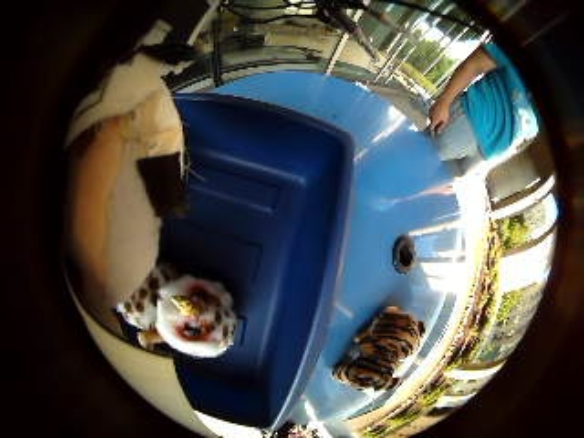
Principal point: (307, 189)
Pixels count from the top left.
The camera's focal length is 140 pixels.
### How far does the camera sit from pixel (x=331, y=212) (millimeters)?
104 mm.

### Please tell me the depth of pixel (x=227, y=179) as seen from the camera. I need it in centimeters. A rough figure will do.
17 cm.

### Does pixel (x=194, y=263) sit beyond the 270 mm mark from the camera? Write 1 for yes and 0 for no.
0

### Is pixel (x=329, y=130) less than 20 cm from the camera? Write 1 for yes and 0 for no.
1

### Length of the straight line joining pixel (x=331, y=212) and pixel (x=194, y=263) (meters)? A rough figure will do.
0.17 m.

